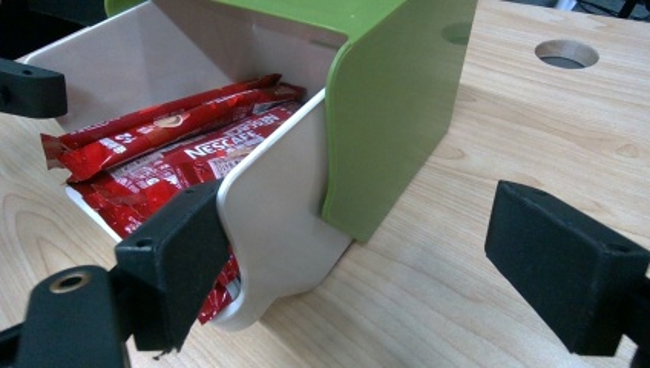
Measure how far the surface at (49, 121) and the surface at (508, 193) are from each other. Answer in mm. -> 402 millimetres.
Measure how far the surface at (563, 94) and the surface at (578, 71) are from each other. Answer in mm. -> 39 millimetres.
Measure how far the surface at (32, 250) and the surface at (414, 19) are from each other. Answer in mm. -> 275 millimetres.
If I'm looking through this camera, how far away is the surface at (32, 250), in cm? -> 22.5 centimetres.
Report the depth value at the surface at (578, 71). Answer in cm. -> 28.4 centimetres.
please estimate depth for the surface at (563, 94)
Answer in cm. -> 26.7 centimetres.
